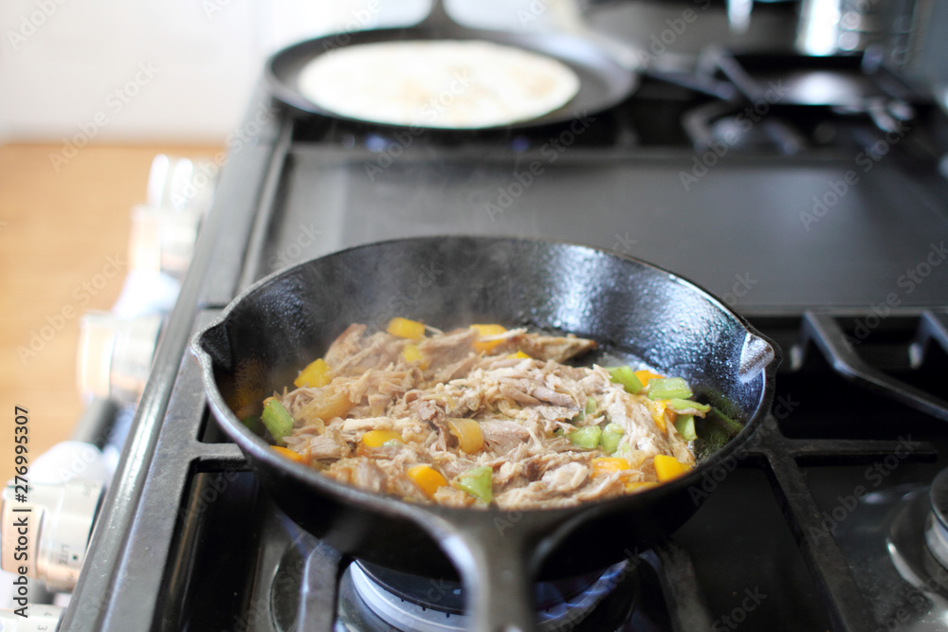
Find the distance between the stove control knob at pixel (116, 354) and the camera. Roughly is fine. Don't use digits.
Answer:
sixty-two centimetres
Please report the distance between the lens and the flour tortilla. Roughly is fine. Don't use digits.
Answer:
eighty-six centimetres
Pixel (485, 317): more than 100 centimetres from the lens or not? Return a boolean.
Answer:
false
